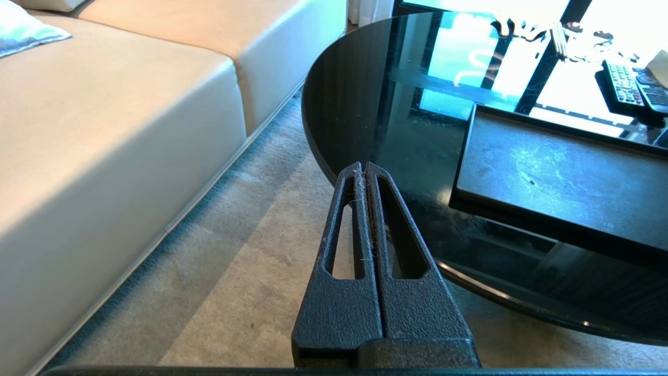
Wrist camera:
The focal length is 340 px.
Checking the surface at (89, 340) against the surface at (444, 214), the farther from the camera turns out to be the surface at (89, 340).
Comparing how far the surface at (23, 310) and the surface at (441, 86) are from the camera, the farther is the surface at (441, 86).
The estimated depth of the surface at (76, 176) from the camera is 0.56 m.
